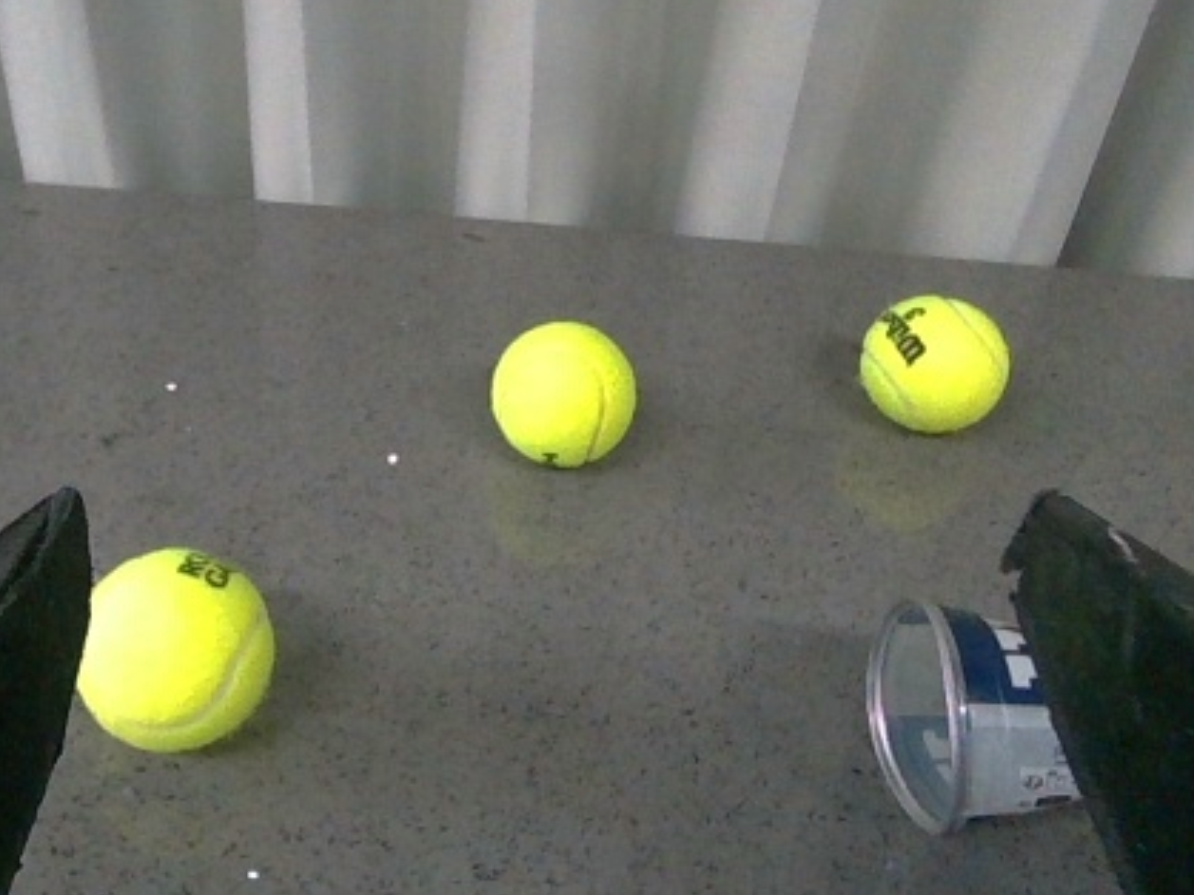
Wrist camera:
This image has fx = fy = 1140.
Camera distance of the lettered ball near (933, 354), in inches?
21.2
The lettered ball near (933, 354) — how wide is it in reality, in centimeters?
6.8
